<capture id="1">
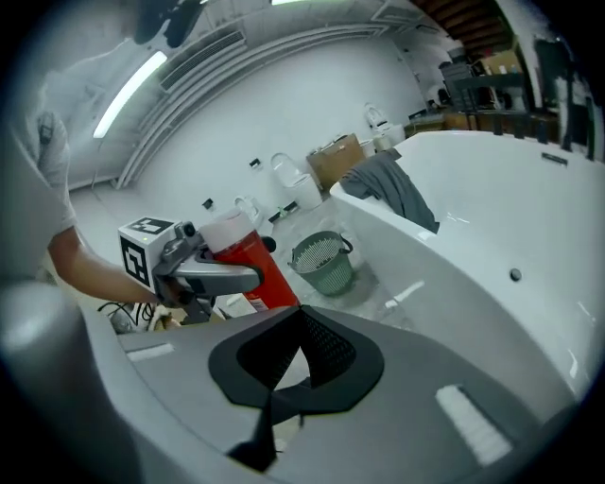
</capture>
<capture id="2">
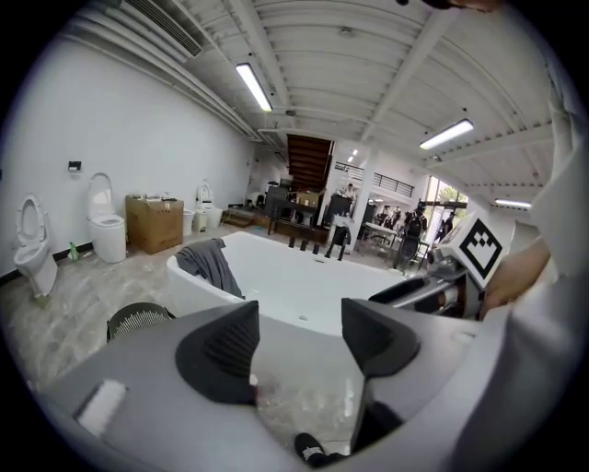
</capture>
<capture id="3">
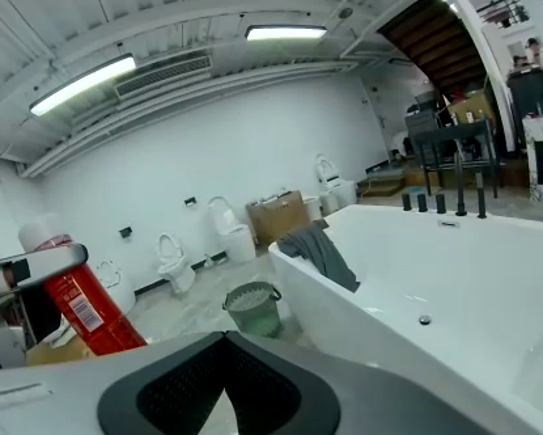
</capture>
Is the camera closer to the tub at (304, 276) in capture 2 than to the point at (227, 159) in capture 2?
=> yes
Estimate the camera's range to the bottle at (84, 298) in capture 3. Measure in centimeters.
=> 14.0 cm
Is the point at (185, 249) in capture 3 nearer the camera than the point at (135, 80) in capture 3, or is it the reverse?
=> the point at (135, 80) in capture 3
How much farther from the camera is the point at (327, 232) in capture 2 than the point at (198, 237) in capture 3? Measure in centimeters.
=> 45.4 cm
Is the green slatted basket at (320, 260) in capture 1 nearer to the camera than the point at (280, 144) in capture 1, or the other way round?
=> the green slatted basket at (320, 260) in capture 1
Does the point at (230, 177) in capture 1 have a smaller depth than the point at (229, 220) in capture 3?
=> yes
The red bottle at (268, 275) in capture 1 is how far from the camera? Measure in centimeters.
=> 16.4 cm
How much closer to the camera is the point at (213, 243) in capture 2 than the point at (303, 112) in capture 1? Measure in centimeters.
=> 117.7 cm
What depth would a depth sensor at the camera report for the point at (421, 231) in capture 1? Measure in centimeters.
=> 22.4 cm
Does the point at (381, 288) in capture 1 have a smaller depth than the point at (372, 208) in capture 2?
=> yes
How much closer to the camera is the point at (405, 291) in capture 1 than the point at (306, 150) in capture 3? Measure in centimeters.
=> 319.8 cm
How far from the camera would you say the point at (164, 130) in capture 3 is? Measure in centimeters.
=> 264.4 cm
